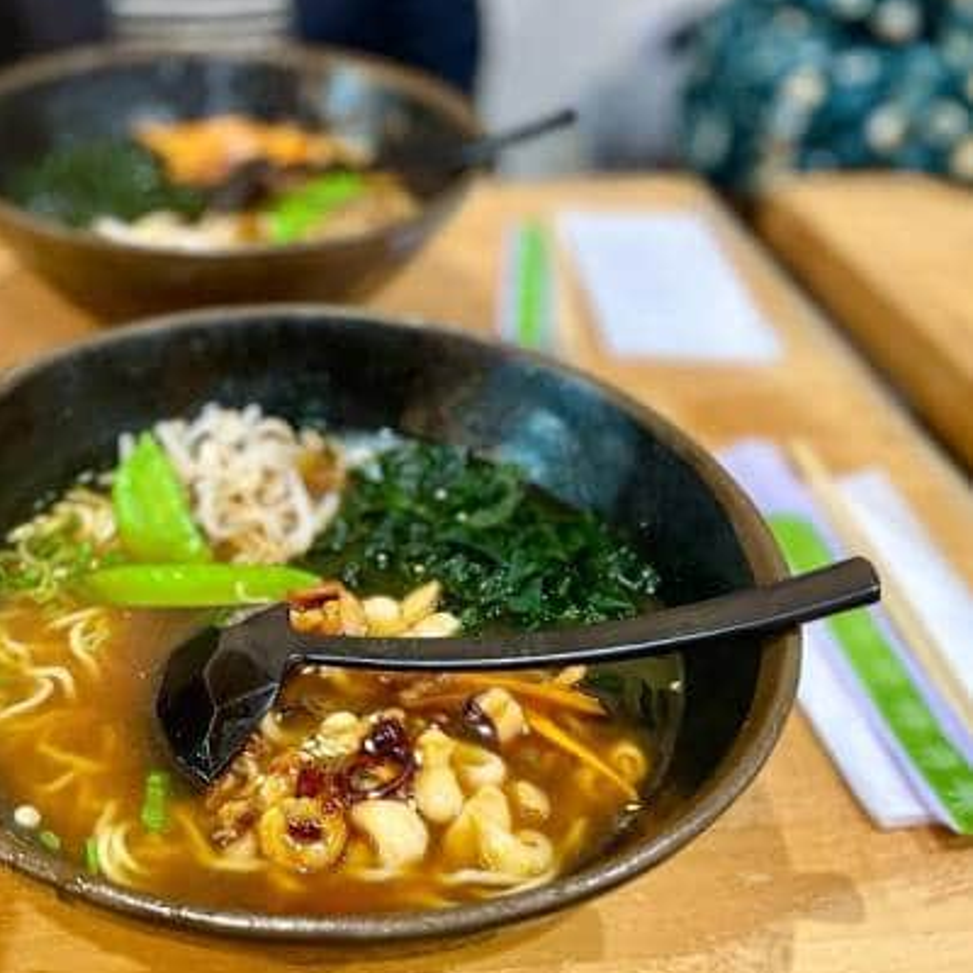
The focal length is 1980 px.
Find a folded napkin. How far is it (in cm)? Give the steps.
Pixel: (665, 288)
Edge pixels: (558, 217), (774, 361)
Apparent span = √((774 - 558)² + (361 - 217)²) = 260 px
Actual span ≈ 8.2 cm
Depth = focal length × actual span / apparent span = 1980 × 8.2 / 260 = 62.4 cm
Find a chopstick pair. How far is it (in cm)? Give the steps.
Pixel: (889, 577)
Edge pixels: (794, 441), (971, 728)
Apparent span = √((971 - 794)² + (728 - 441)²) = 337 px
Actual span ≈ 8.3 cm
Depth = focal length × actual span / apparent span = 1980 × 8.3 / 337 = 48.8 cm
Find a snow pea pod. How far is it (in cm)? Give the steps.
Pixel: (193, 585)
Edge pixels: (76, 587), (317, 582)
Apparent span = √((317 - 76)² + (587 - 582)²) = 241 px
Actual span ≈ 5.6 cm
Depth = focal length × actual span / apparent span = 1980 × 5.6 / 241 = 46.0 cm
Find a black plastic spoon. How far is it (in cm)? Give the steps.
Pixel: (268, 655)
Edge pixels: (156, 704), (876, 587)
Apparent span = √((876 - 156)² + (704 - 587)²) = 729 px
Actual span ≈ 15.0 cm
Depth = focal length × actual span / apparent span = 1980 × 15.0 / 729 = 40.7 cm
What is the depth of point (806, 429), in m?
0.56
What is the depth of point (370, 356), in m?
0.49
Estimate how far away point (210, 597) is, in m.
0.46
